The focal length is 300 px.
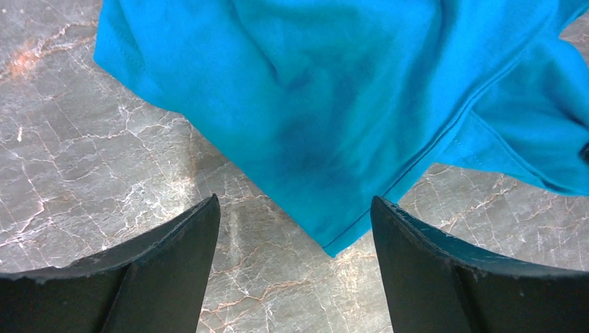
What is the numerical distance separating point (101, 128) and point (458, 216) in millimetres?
217

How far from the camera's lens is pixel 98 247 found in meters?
0.160

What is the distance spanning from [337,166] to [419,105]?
0.195 ft

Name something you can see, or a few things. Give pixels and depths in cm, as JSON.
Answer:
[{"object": "desk", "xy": [89, 173], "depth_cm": 15.9}, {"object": "blue garment", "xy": [312, 104], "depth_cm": 16.9}]

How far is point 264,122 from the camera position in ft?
0.542

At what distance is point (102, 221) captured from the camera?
0.526ft

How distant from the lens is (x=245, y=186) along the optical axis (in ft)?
0.561

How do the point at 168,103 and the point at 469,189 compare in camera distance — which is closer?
the point at 168,103

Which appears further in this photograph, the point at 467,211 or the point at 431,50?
the point at 467,211

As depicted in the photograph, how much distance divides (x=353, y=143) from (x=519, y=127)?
0.103m

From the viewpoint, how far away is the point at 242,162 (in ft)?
0.548

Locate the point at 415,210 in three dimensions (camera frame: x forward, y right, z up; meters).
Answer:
(0.187, 0.072, -0.027)

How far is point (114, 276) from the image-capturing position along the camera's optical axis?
6.3cm

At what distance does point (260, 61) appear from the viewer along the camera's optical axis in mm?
164

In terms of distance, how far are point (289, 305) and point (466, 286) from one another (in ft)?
0.432

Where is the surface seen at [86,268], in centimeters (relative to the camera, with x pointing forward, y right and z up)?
(6.7, -4.8, -2.3)

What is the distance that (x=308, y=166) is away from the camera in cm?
17.1

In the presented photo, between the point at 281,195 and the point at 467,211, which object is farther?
the point at 467,211
